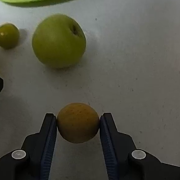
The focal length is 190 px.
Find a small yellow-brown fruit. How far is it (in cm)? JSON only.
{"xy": [78, 122], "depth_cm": 11.1}
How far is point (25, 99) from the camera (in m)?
0.171
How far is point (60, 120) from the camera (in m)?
0.117
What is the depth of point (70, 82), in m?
0.177
